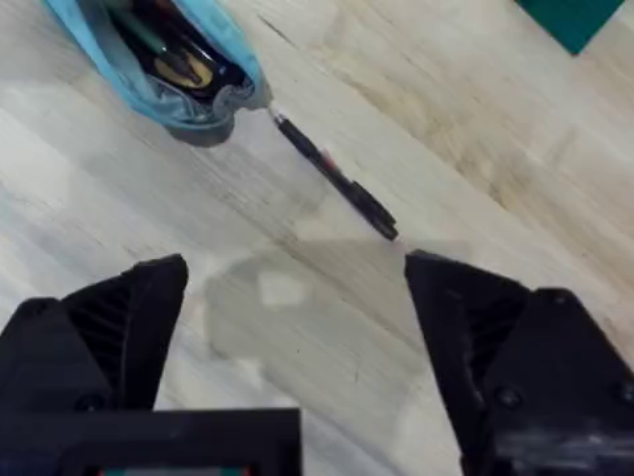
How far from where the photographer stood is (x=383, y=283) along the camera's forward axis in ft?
1.283

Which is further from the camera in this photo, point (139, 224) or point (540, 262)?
point (540, 262)

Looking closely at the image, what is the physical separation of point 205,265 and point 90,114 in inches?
5.85

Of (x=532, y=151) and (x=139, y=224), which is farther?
(x=532, y=151)

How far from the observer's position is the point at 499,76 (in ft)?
1.307

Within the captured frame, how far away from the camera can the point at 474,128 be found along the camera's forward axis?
39.7 cm

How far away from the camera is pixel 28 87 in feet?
1.194

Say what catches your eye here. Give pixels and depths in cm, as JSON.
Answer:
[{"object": "black pen", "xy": [333, 177], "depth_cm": 38.4}]

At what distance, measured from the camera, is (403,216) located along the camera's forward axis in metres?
0.392

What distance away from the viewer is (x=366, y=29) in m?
0.388

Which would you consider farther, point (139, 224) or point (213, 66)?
point (139, 224)

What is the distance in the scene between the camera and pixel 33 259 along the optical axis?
366 mm

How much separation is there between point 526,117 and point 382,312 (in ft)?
0.648

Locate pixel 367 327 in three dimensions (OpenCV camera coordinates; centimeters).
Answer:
(4.0, 7.1, 39.0)

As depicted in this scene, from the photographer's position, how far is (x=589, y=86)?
0.405 m

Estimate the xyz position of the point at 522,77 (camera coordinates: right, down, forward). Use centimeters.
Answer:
(16.7, -13.1, 40.0)

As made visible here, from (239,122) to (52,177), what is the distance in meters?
0.153

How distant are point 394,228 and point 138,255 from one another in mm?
203
